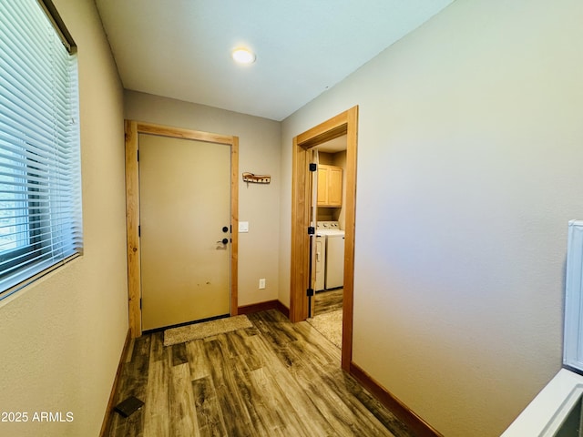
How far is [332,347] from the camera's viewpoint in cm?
232

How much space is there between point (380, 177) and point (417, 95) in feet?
1.79

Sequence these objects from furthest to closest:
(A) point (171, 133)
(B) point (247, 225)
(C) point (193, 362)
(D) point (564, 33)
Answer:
(B) point (247, 225), (A) point (171, 133), (C) point (193, 362), (D) point (564, 33)

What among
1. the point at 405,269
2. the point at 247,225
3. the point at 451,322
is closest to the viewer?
the point at 451,322

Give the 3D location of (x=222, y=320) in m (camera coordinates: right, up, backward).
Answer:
(-0.82, -1.21, -2.79)

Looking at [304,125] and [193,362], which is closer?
[193,362]

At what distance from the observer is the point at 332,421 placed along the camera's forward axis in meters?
1.50

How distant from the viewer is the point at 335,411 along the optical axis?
1583mm

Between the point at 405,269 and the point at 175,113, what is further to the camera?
the point at 175,113

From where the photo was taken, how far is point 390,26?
1438 mm

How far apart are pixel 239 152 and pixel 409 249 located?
7.07 feet

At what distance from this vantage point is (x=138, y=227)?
2369 millimetres

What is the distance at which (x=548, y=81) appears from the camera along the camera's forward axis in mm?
951

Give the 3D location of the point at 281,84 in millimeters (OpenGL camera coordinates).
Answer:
(-88, 1235, -2154)

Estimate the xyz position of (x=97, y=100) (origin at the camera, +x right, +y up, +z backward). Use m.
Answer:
(-1.11, 0.68, -1.35)

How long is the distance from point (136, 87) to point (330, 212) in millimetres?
3388

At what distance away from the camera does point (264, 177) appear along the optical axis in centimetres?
296

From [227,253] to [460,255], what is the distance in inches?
91.3

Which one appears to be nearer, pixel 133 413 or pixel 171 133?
pixel 133 413

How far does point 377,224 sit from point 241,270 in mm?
1835

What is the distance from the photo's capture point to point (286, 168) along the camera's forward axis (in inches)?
116

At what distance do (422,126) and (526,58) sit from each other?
1.58ft

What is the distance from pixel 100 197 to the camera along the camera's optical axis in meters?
1.38
